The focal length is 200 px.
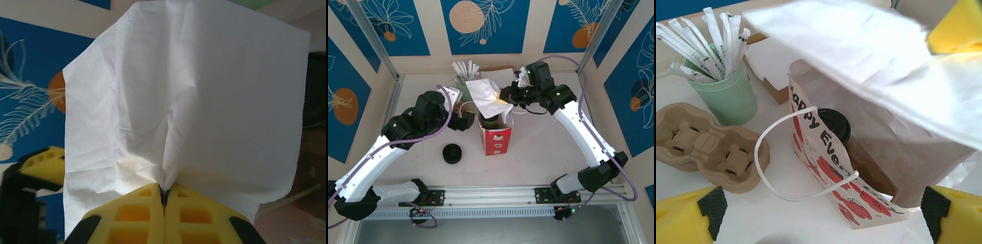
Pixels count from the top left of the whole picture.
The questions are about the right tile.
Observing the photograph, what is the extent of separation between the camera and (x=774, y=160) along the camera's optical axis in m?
0.444

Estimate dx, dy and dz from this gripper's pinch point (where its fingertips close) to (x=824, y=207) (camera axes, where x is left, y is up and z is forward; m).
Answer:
(-0.009, -0.138, 0.310)

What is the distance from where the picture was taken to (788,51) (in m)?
0.558

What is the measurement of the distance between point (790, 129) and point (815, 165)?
196 millimetres

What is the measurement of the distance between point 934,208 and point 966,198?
0.044 feet

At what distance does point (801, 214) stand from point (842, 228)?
0.085m

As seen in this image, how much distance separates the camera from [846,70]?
10.8 cm

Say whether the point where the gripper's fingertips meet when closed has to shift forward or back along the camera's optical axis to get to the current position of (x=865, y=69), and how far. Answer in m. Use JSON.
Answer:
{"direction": "forward", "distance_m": 0.020}

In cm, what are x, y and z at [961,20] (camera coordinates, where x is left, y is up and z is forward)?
(-9.5, 6.7, 13.2)

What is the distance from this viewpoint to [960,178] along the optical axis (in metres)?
0.194

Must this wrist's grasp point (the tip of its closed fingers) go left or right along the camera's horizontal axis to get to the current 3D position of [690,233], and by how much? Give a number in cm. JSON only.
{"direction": "left", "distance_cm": 4.8}

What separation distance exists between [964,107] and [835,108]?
1.048ft

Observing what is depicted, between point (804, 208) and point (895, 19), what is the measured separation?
1.195 feet

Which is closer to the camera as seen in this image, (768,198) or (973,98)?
(973,98)

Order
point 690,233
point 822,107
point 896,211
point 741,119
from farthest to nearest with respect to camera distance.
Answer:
1. point 741,119
2. point 822,107
3. point 896,211
4. point 690,233

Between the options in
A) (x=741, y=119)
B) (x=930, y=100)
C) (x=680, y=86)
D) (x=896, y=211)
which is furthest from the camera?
(x=680, y=86)

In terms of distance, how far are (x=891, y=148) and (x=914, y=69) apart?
0.242 metres

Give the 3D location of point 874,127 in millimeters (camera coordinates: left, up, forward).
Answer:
(-98, -11, 356)

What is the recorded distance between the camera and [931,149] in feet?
0.894

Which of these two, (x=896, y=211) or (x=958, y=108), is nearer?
(x=958, y=108)

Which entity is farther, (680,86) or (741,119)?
(680,86)

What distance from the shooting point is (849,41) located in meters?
0.132

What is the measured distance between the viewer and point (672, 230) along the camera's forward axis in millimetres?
64

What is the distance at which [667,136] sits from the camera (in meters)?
0.364

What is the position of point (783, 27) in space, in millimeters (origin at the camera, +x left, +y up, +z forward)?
(22, 59, 124)

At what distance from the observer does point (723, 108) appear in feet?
1.349

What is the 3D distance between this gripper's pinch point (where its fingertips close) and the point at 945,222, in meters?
0.051
